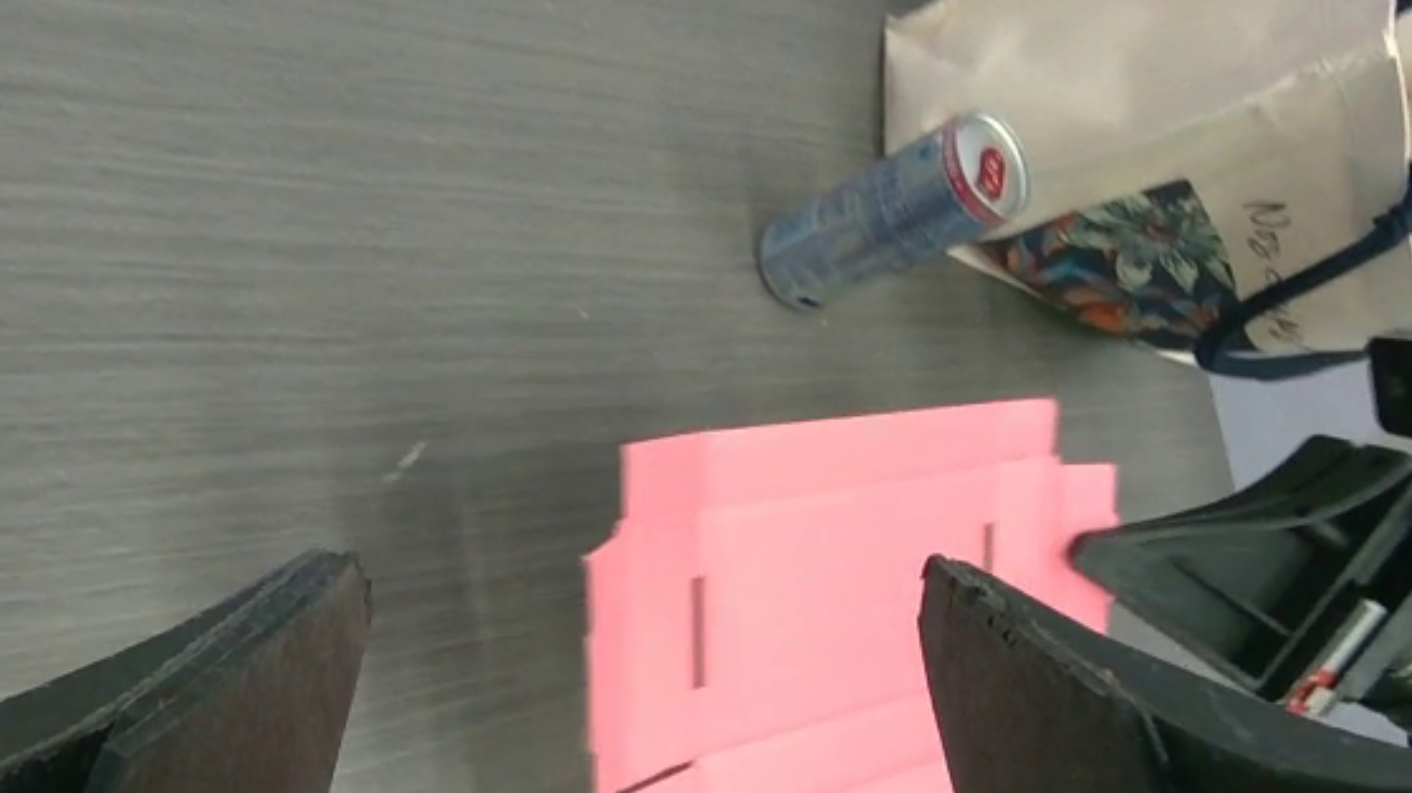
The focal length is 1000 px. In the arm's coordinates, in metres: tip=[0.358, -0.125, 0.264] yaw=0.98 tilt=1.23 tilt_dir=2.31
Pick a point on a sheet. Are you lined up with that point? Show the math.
Sheet: at (849, 597)
Going straight down, the gripper lands at: (246, 662)
Gap right in the picture: about 0.150 m
Gap up in the picture: about 0.017 m
Picture right, in the arm's axes = (cos(yaw), sin(yaw)) = (cos(0.98), sin(0.98)) = (0.557, 0.830)
Picture up, in the arm's axes = (-sin(yaw), cos(yaw)) = (-0.830, 0.557)
Move = gap right * picture right + gap up * picture up = 0.150 * (0.557, 0.830) + 0.017 * (-0.830, 0.557) = (0.069, 0.134) m
Goal = tip + move = (0.358, -0.125) + (0.069, 0.134) = (0.427, 0.009) m
Length of the move = sqrt(0.069^2 + 0.134^2) = 0.151 m
Lined up (within 0.02 m)? 0.151 >= 0.02, so no
